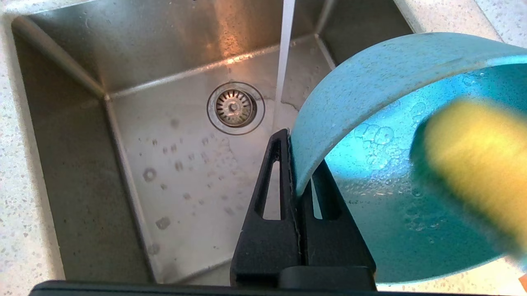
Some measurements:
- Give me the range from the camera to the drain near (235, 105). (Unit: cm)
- 54.2 cm
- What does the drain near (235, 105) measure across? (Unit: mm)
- 115 mm
